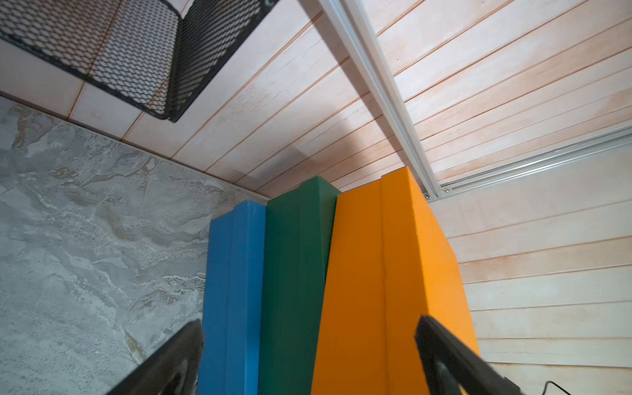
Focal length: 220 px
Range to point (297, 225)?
13.4 in

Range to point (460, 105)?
16.2 in

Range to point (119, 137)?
14.3 in

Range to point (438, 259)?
11.2 in

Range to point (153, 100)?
6.0 in

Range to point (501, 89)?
15.2 in

